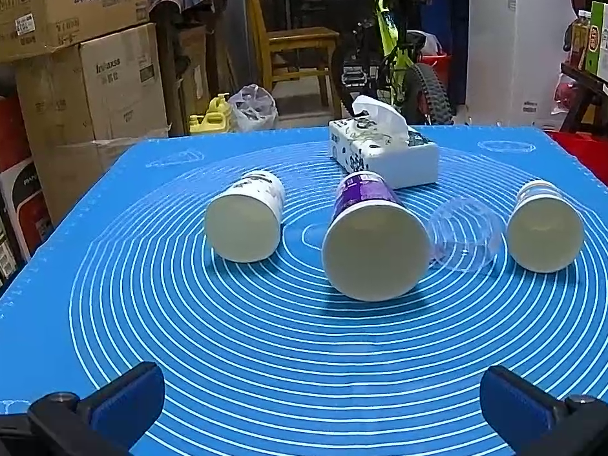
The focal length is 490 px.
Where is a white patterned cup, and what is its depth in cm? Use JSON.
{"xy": [245, 217], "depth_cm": 40.2}
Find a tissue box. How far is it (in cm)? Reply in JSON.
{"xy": [385, 150], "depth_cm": 51.3}
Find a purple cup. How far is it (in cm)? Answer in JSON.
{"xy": [371, 238], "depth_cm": 34.7}
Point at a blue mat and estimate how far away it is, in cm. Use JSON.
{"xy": [324, 365], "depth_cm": 31.6}
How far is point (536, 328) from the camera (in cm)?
33.3
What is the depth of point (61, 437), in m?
0.07
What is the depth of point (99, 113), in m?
1.05
